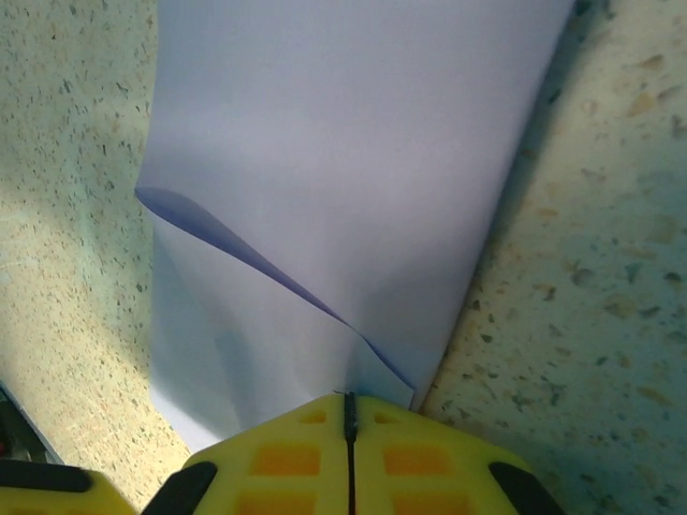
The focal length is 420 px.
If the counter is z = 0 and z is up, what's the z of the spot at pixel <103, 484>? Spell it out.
thirty-seven millimetres
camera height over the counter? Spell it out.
sixty-four millimetres
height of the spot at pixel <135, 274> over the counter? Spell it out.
zero millimetres
